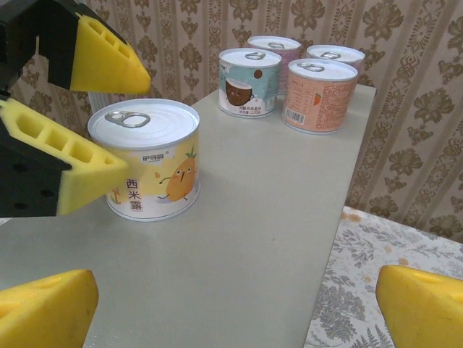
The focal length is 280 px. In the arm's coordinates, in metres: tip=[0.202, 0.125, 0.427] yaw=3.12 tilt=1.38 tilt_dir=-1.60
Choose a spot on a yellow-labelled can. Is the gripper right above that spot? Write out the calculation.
Yellow-labelled can: pixel (153, 177)
Spot straight below the gripper: below the image
Error right in the image: about -0.052 m
Error up in the image: about 0.093 m
Image right, in the arm's axes = (cos(yaw), sin(yaw)) = (cos(3.12), sin(3.12)) = (-1.000, 0.022)
Image up, in the arm's axes = (-sin(yaw), cos(yaw)) = (-0.022, -1.000)
Move = error right * image right + error up * image up = -0.052 * (-1.000, 0.022) + 0.093 * (-0.022, -1.000) = (0.050, -0.094) m
Target = tip + move = (0.202, 0.125) + (0.050, -0.094) = (0.252, 0.031) m
Length of the move = sqrt(0.050^2 + (-0.094)^2) = 0.106 m
Lined up (within 0.02 m)? 0.106 >= 0.02, so no
